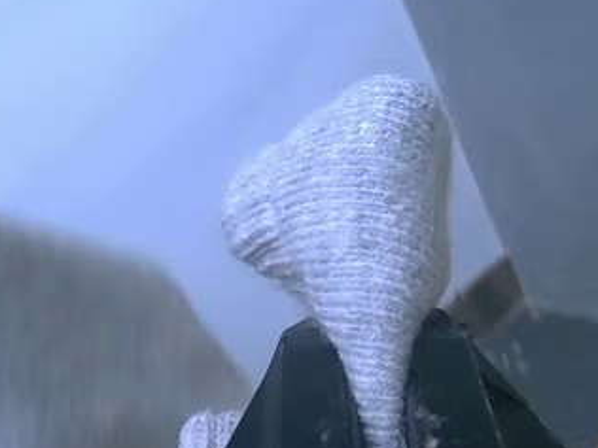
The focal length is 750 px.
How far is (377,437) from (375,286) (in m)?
0.016

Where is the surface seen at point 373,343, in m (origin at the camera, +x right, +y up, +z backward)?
(0.008, -0.012, -0.076)

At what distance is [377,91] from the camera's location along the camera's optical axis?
3.54 inches

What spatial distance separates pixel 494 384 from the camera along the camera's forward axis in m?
0.072

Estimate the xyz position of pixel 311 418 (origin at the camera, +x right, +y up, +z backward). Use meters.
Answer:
(0.001, -0.019, -0.070)

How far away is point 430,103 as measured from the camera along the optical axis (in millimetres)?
91

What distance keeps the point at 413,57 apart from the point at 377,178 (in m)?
1.014

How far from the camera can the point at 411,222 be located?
8.1 centimetres

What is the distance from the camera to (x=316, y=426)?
0.069 meters

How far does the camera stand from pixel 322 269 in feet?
0.269

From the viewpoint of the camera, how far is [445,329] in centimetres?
7.9

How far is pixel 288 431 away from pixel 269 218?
2.9 cm

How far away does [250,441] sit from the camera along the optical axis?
0.231 feet

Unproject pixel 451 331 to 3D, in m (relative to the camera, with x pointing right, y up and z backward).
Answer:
(0.016, -0.011, -0.079)

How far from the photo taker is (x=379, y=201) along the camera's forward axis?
8.2cm
